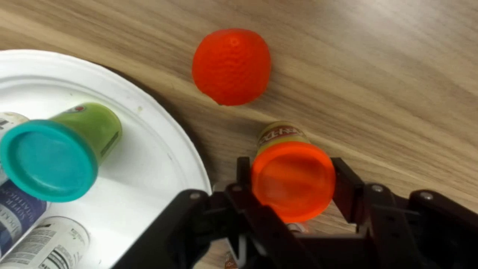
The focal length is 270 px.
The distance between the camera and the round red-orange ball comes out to 14 cm.
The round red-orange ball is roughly 4 cm across.
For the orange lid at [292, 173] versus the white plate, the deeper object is the white plate.
